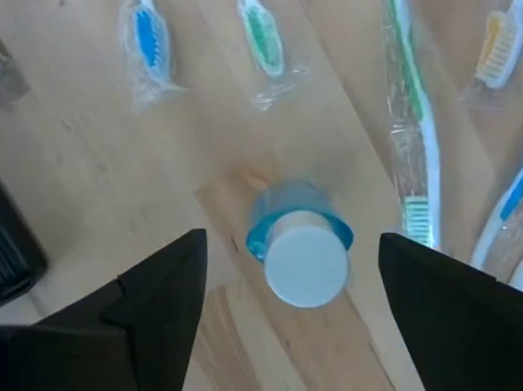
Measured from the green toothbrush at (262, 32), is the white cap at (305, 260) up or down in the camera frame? down
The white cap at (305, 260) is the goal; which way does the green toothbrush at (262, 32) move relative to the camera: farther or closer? closer
